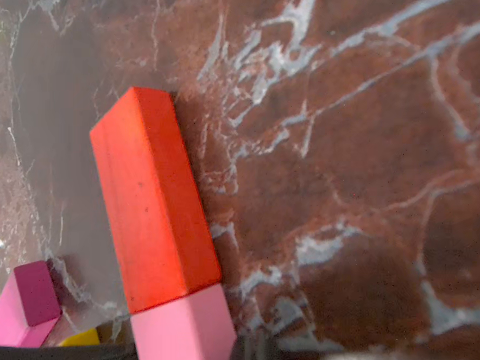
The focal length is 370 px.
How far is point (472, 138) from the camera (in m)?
0.07
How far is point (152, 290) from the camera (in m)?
0.10
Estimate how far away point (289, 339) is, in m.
0.09
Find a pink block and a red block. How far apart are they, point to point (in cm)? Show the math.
Pink block: at (182, 333), depth ~ 9.7 cm
Red block: at (157, 217), depth ~ 10.4 cm
Gap in the image plane ~ 2.8 cm
Depth gap = 10.4 - 9.7 = 0.7 cm
Distance = sqrt(gap in the image plane**2 + depth gap**2) = sqrt(2.8**2 + 0.7**2) = 2.9 cm
